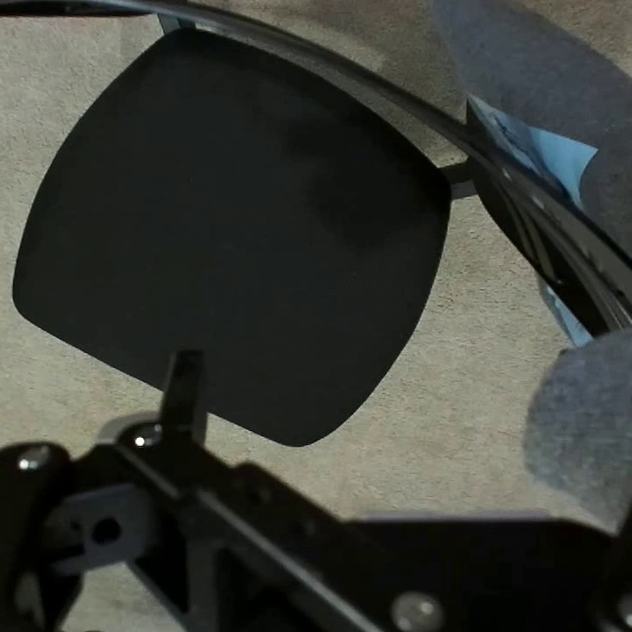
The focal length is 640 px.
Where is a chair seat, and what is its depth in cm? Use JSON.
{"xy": [233, 238], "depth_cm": 69.2}
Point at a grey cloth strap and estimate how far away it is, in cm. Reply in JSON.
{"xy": [615, 387], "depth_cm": 13.9}
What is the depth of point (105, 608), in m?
1.997
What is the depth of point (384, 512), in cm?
156.6
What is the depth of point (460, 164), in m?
0.711
